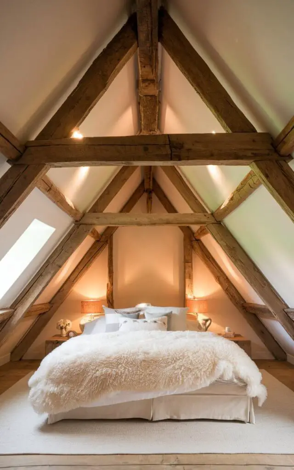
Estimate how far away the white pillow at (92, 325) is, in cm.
482.0
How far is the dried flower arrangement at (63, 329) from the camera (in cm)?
490.6
